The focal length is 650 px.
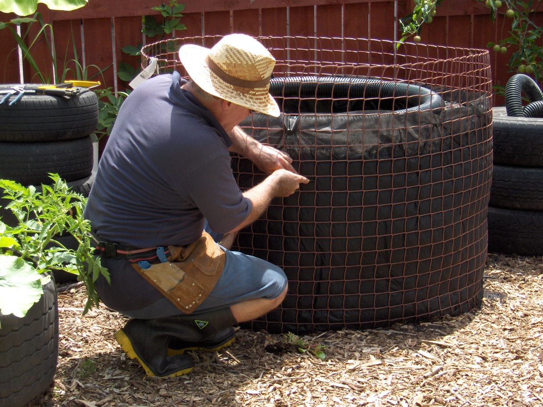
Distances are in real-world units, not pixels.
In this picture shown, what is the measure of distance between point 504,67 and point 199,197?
218 inches

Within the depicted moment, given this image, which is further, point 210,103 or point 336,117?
point 336,117

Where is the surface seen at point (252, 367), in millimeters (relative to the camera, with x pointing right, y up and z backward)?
(-83, -737, -2941)

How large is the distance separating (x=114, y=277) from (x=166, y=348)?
421 millimetres

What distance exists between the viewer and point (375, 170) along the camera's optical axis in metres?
3.05

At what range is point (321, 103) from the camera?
4.56 m

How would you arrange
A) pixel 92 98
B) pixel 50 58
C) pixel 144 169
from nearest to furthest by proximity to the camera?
pixel 144 169 < pixel 92 98 < pixel 50 58

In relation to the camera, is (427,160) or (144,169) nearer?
(144,169)

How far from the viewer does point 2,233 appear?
237cm

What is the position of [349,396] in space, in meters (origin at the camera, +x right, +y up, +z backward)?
(0.32, -0.81, -2.73)

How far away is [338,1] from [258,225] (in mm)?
4003

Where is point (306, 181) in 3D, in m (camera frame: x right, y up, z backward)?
(0.16, 0.10, -2.93)

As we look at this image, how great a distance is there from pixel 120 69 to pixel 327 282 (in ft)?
11.3

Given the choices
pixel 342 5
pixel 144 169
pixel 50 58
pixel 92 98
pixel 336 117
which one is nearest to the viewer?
pixel 144 169

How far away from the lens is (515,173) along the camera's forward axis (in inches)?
165

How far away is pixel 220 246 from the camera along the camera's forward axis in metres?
2.91

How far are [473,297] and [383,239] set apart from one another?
770mm

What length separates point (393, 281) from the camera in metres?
3.20

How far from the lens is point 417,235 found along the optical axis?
10.4ft

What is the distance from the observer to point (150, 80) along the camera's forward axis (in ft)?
8.97

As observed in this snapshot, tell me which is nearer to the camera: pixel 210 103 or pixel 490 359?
pixel 210 103

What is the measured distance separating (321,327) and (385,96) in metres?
1.81

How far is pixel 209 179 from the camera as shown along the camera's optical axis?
2.45m
